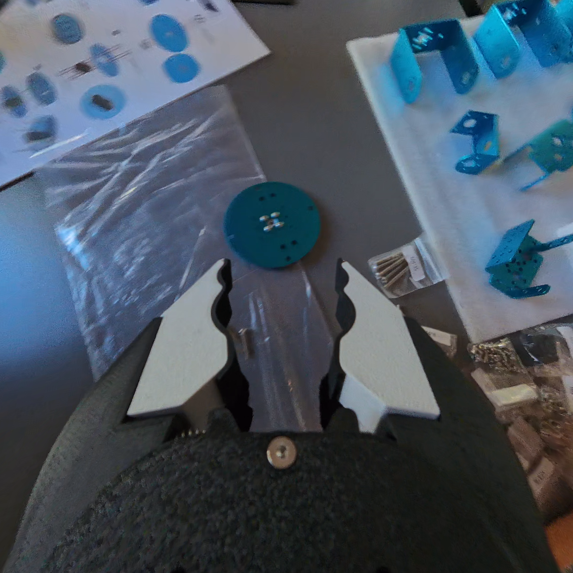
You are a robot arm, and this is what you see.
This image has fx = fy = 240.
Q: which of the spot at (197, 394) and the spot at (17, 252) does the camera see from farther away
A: the spot at (17, 252)
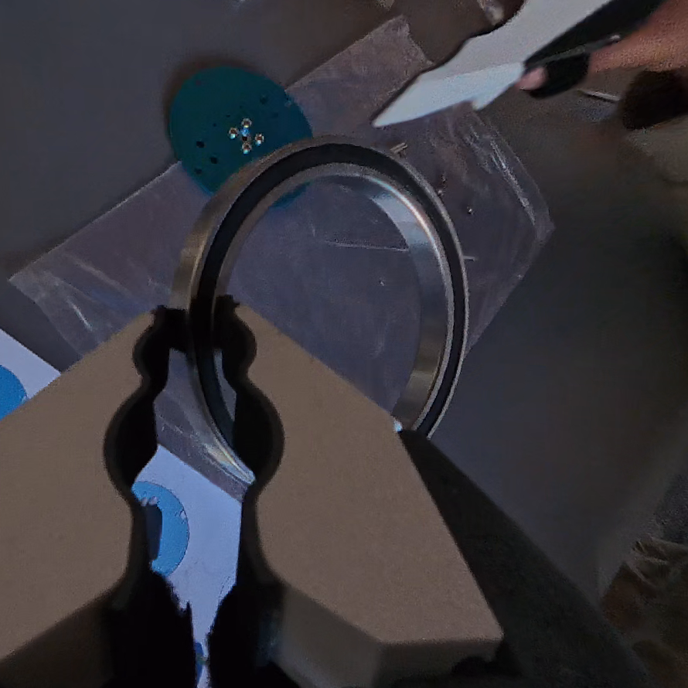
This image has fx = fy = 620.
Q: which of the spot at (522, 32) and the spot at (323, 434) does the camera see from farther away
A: the spot at (522, 32)
